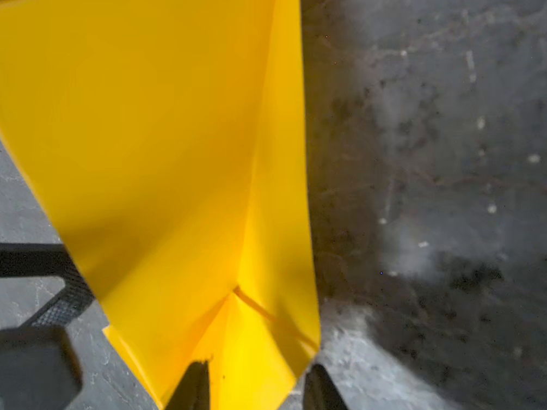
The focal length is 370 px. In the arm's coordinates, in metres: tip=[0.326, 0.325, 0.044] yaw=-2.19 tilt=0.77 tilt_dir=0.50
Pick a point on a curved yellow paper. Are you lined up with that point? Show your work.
Curved yellow paper: pixel (131, 71)
Going straight down, the gripper lands at: (304, 335)
Offset right in the picture ≈ -0.023 m
Offset up in the picture ≈ 0.072 m
Picture right, in the arm's axes = (cos(yaw), sin(yaw)) = (cos(-2.19), sin(-2.19)) = (-0.580, -0.814)
Picture up, in the arm's axes = (-sin(yaw), cos(yaw)) = (0.814, -0.580)
Move = offset right × picture right + offset up × picture up = -0.023 × (-0.580, -0.814) + 0.072 × (0.814, -0.580) = (0.072, -0.023) m
Goal = tip + move = (0.326, 0.325) + (0.072, -0.023) = (0.398, 0.302) m
Distance to move = √(0.072² + (-0.023)²) = 0.076 m
Lined up (within 0.02 m)? 0.076 ≥ 0.02, so no
